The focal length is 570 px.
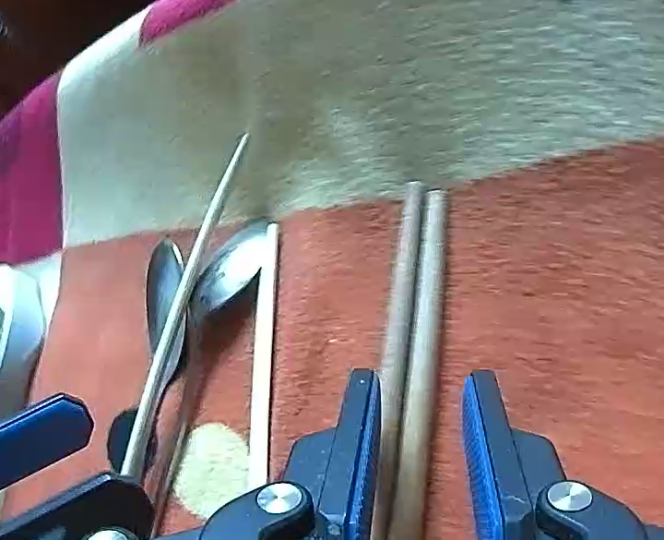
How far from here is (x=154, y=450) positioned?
19.3 centimetres

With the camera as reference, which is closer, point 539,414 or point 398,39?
point 539,414

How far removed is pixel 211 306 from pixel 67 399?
0.058 meters

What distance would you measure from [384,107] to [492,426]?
0.332 feet

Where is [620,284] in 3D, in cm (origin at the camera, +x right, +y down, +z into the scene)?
(6.2, 0.4, 11.3)

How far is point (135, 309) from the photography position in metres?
0.235

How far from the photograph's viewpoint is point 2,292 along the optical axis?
11.18 inches

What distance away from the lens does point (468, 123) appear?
5.68 inches

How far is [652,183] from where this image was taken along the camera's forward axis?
0.111 meters

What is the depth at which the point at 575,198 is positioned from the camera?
0.123 metres

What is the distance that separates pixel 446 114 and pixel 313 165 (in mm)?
52

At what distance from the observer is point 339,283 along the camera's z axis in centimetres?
16.6

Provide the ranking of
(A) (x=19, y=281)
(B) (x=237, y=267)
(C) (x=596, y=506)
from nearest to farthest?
(C) (x=596, y=506), (B) (x=237, y=267), (A) (x=19, y=281)

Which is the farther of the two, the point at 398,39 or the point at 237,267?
the point at 237,267

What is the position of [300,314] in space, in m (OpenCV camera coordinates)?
(-0.010, 0.013, 0.172)

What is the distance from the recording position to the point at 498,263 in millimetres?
135

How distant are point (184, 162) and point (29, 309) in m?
0.149

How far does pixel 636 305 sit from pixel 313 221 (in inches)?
4.09

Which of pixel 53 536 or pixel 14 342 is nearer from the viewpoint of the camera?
pixel 53 536

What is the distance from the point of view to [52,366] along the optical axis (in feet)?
0.896

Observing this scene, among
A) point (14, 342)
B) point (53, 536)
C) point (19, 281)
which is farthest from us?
point (19, 281)

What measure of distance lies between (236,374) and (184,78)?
120mm

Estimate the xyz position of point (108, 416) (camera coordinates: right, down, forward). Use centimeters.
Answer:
(-9.5, 6.1, 22.2)
